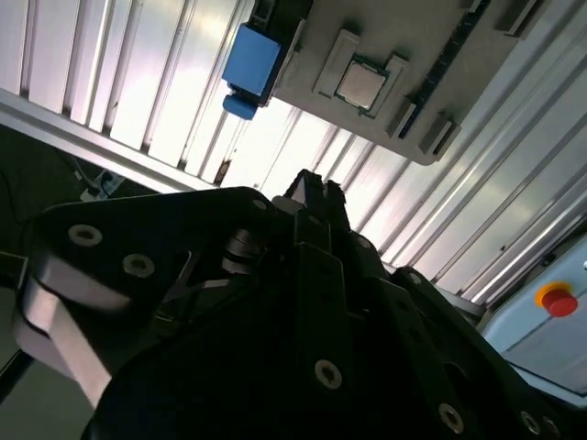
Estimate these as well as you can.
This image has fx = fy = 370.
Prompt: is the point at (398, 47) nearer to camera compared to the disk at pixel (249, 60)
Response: No.

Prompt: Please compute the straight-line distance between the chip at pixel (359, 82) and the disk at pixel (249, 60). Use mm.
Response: It's about 165 mm.

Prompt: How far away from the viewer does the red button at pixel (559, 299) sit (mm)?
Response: 371 mm, roughly.

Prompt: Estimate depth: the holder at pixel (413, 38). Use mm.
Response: 299 mm.

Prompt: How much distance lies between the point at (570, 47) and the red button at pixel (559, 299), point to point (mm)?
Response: Looks like 241 mm.

